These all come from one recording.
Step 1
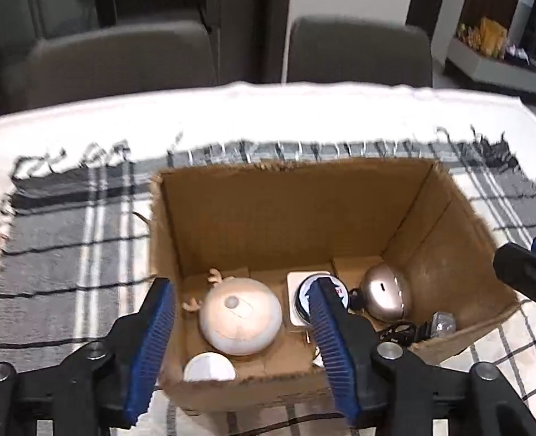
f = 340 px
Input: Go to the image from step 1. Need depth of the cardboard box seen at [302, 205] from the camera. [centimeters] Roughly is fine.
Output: roughly 28 cm
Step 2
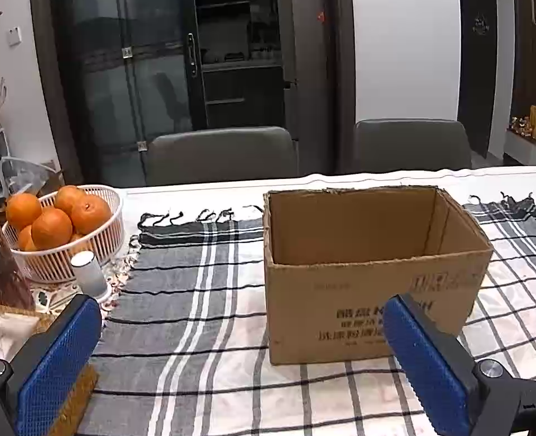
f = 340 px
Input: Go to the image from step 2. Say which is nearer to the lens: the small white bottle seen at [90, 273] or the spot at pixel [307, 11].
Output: the small white bottle seen at [90, 273]
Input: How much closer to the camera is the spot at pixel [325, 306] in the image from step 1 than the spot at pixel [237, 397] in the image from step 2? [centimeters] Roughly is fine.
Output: 23 cm
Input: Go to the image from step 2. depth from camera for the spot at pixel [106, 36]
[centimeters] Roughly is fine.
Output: roughly 139 cm
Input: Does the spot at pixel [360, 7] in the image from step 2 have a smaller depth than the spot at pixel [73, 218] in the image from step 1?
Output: nope
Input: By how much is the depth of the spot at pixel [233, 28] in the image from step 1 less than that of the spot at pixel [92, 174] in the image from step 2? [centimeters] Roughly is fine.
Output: 33 cm
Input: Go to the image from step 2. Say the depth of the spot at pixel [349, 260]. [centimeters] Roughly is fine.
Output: roughly 46 cm
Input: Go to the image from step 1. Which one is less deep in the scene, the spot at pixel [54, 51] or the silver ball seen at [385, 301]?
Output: the silver ball seen at [385, 301]
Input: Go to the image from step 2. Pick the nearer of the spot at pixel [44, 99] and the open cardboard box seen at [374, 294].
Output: the open cardboard box seen at [374, 294]
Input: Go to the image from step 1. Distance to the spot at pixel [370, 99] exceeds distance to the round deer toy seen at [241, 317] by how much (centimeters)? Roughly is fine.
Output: roughly 34 cm
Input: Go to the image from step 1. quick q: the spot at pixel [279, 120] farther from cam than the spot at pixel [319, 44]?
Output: nope
